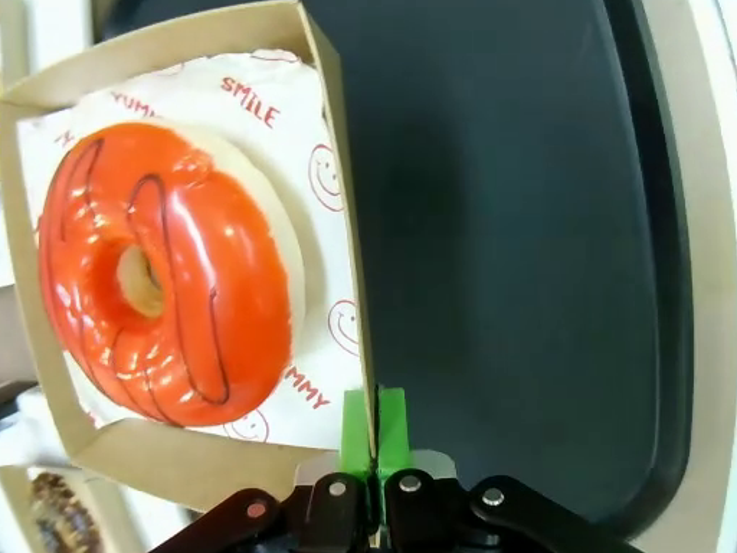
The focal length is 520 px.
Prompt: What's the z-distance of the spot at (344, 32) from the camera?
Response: about 22.2cm

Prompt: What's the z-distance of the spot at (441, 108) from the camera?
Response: about 21.6cm

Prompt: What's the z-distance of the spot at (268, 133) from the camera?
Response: about 12.6cm

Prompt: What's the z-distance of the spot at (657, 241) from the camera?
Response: about 19.9cm

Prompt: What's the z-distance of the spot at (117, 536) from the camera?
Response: about 29.5cm

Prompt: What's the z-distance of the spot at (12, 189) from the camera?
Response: about 14.8cm

